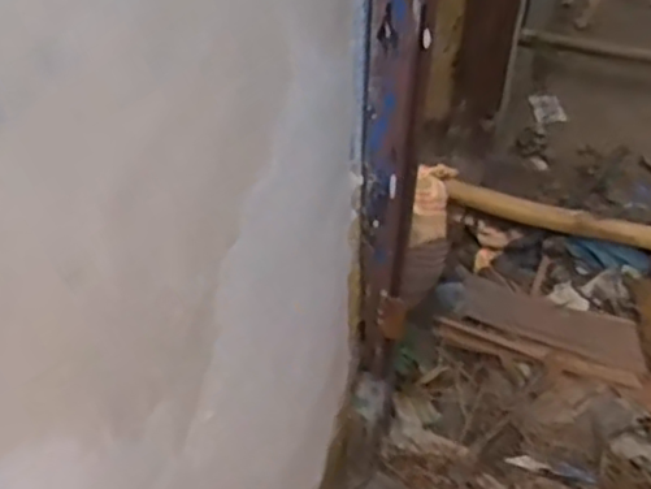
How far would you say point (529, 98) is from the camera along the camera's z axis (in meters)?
2.511

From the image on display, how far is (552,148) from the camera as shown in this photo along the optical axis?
2327 mm

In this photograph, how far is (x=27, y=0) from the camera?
0.370 m

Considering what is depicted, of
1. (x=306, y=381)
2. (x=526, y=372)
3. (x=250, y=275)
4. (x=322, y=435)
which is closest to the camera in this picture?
(x=250, y=275)

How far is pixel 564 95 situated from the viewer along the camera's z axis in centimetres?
248.7

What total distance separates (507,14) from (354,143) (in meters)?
1.175

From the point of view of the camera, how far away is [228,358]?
779 mm

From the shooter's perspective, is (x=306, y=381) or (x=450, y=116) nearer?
(x=306, y=381)

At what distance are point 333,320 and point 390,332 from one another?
9.5cm

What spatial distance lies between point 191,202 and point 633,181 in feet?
6.322

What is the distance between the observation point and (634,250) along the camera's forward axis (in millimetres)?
2050

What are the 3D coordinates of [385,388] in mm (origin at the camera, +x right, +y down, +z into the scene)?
(105, 251, 1482)

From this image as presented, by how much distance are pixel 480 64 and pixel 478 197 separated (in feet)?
1.060

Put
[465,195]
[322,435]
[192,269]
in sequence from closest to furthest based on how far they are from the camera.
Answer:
[192,269]
[322,435]
[465,195]

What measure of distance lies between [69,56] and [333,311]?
2.533 ft

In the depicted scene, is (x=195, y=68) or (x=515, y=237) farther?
(x=515, y=237)

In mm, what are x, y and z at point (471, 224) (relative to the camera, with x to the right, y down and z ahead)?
(359, -50, 2091)

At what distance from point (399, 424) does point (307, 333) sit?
0.693m

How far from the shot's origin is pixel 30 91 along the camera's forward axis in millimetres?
388

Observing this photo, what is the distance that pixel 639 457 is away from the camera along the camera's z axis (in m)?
1.660

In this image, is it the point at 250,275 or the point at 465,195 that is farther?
the point at 465,195

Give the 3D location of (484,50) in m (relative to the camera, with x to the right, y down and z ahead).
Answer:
(0.383, -0.469, 2.048)

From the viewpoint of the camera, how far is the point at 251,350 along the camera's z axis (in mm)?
874
